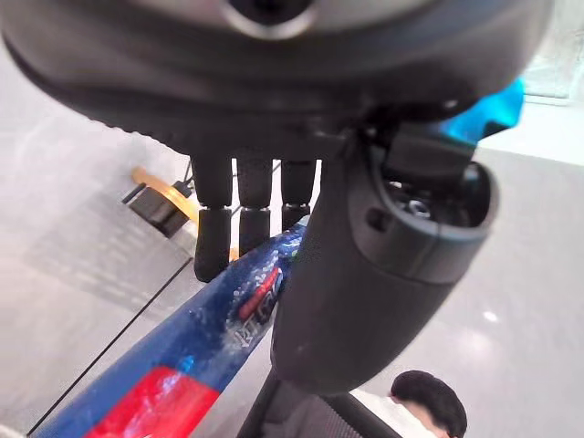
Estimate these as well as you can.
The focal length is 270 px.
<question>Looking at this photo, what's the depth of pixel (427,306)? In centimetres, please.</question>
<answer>Around 6.3 cm.</answer>
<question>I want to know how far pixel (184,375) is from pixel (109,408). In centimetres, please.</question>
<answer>Roughly 1.9 cm in a straight line.</answer>
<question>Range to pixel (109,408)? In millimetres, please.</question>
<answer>That's 71 mm.</answer>
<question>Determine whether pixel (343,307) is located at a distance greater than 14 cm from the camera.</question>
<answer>No</answer>
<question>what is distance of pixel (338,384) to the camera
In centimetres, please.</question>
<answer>I'd say 8.4 cm.</answer>
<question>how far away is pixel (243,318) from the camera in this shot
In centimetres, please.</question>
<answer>It's 9.6 cm away.</answer>
